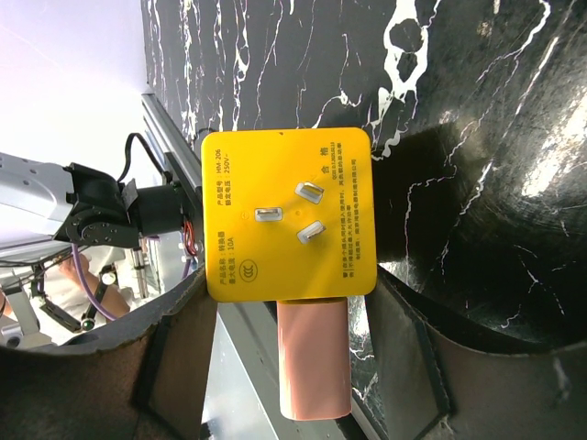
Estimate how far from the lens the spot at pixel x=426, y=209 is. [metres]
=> It's 0.142 metres away.
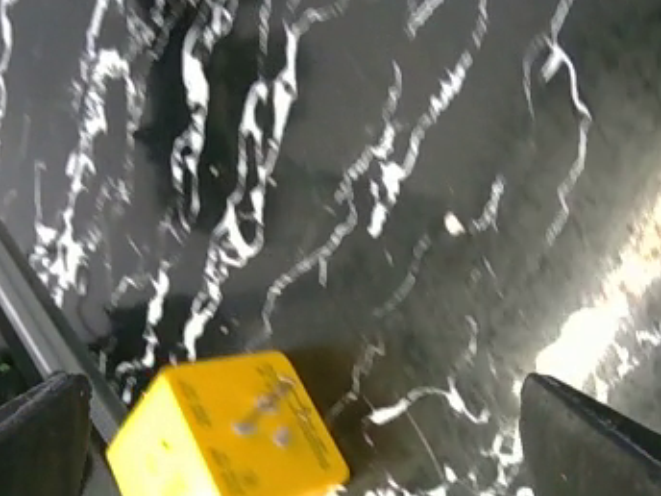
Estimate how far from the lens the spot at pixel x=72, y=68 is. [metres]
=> It's 0.431 metres away.
